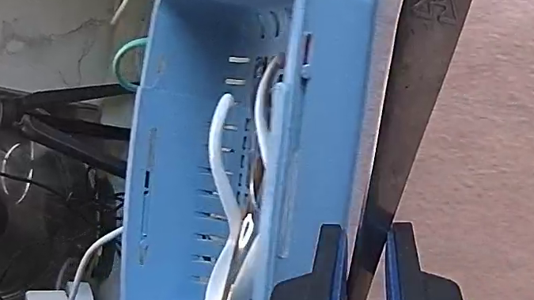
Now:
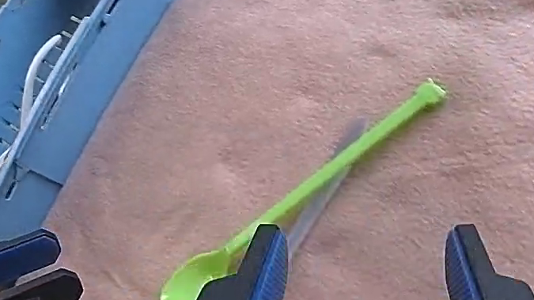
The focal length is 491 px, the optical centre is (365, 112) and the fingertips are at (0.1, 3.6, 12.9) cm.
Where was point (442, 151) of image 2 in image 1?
out of view
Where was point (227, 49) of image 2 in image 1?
[517, 58]
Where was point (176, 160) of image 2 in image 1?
[510, 245]
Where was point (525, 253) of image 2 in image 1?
out of view
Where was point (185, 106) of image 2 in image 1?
[488, 161]
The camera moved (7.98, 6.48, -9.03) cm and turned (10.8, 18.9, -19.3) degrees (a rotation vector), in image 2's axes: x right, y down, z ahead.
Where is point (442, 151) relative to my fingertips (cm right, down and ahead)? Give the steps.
Same point in image 1: out of view, so can't triangulate
Estimated depth ≈ 22.3 cm
Right of the camera = (x - centre x) × depth / focal length = (442 - 365) × 22.3 / 491 = 3.5 cm
Down from the camera = (y - centre y) × depth / focal length = (151 - 112) × 22.3 / 491 = 1.8 cm
Offset = (right, down, depth) - fingertips = (3.5, 1.8, 22.3) - (0.1, 3.6, 12.9) = (3.4, -1.8, 9.4) cm
Between the fingers? no
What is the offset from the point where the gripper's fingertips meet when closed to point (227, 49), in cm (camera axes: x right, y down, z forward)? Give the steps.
Same point in image 1: (517, 58)
Lens distortion: small
Corrected for the turn = (517, 58) rotated by (-10.8, -18.9, 19.3) degrees = (347, 175)
Parallax in y = 175 - 49 = 126 px
Pixels from centre = 175 - 112 = 63 px
Depth = (focal length × move down - pixels from centre × move ahead) / parallax = (491 × 6.48 - 63 × (-9.03)) / 126 = (3181.68 - (-568.89)) / 126 = 3750.57 / 126 = 29.8 cm
Right of the camera ≈ -8.7 cm
Down from the camera ≈ -3.9 cm
Offset = (right, down, depth) - fingertips = (-8.7, -3.9, 29.8) - (0.1, 3.6, 12.9) = (-8.8, -7.5, 16.9) cm
Between the fingers? no
